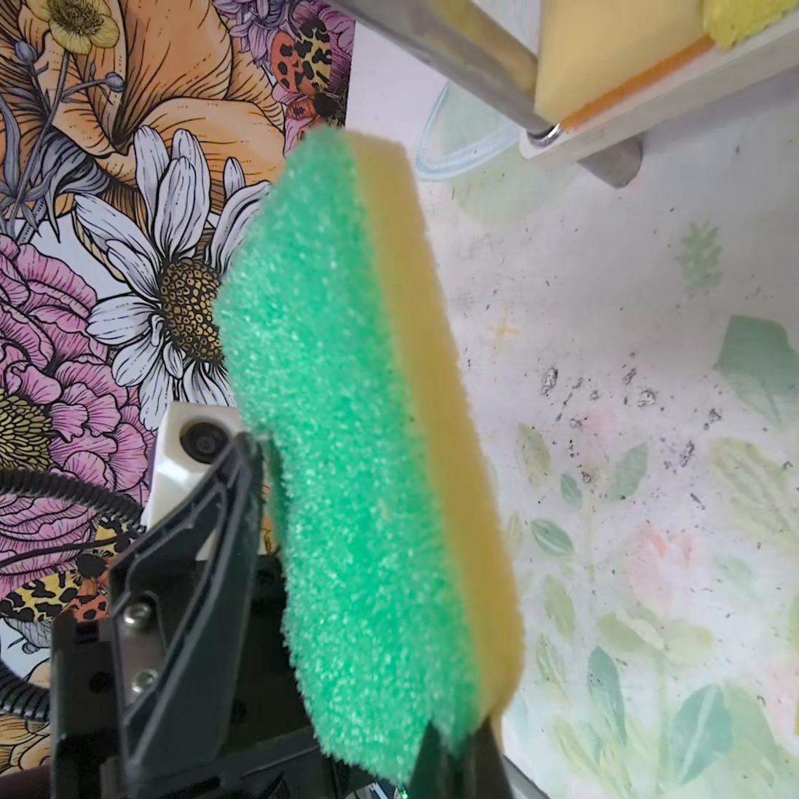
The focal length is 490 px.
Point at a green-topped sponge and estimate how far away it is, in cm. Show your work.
Pixel: (401, 629)
Opposite edges: (289, 163), (428, 722)
Apparent size = sqrt((428 - 289)^2 + (722 - 163)^2) = 576 px
Physical size: about 10.3 cm
Depth = focal length * physical size / apparent size = 490 * 10.3 / 576 = 8.8 cm
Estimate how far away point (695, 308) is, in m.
0.247
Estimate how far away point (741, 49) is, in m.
0.170
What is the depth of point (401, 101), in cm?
46.0
